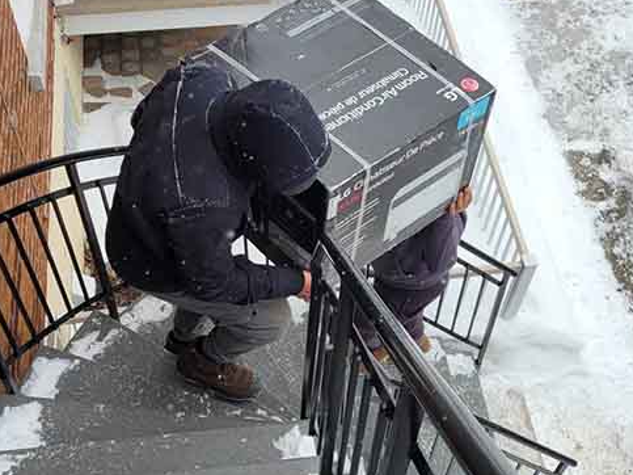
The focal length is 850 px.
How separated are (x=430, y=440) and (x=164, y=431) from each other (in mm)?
1666

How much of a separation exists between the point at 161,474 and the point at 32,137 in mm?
2860

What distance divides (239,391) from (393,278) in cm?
100

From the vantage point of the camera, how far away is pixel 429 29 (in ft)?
23.3

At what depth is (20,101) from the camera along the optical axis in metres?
4.78

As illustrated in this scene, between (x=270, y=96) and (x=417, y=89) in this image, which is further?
(x=417, y=89)

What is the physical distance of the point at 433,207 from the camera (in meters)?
3.45

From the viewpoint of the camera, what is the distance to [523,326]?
565 centimetres

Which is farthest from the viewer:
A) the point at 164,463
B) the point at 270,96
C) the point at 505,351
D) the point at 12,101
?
the point at 505,351

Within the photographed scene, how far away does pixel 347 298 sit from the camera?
2248mm

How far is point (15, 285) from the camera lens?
3672mm

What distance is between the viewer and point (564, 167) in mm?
6576

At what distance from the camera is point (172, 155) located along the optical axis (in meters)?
2.66

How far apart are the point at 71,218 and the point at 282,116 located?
3704 millimetres

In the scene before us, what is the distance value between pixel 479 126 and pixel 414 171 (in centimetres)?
32

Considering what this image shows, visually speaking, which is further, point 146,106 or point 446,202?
point 446,202

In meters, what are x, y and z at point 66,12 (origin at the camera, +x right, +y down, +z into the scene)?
(-1.78, -1.60, 6.00)

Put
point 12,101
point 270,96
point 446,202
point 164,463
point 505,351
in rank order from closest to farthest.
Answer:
1. point 270,96
2. point 164,463
3. point 446,202
4. point 12,101
5. point 505,351

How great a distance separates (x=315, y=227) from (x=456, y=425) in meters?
1.56

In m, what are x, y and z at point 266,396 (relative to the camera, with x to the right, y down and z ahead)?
(-0.22, 0.70, 3.73)

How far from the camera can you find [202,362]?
3.49m

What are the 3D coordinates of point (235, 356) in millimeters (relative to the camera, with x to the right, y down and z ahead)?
(-340, 495, 3525)

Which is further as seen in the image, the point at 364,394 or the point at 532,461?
the point at 532,461
